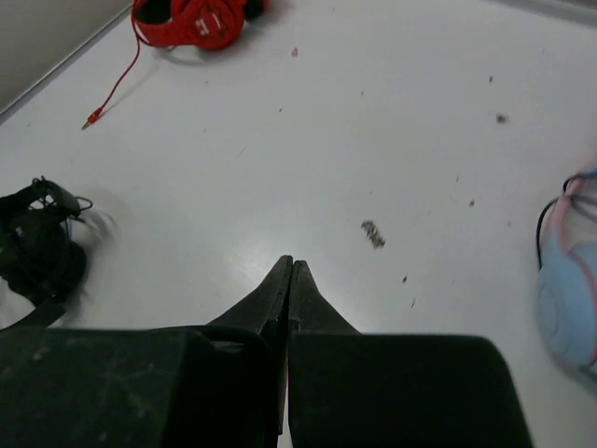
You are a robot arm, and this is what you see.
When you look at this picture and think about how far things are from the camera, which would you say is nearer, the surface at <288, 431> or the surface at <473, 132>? the surface at <288, 431>
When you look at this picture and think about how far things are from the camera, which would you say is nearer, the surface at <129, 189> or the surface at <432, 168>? the surface at <432, 168>
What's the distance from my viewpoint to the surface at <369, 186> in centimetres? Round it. 35 cm
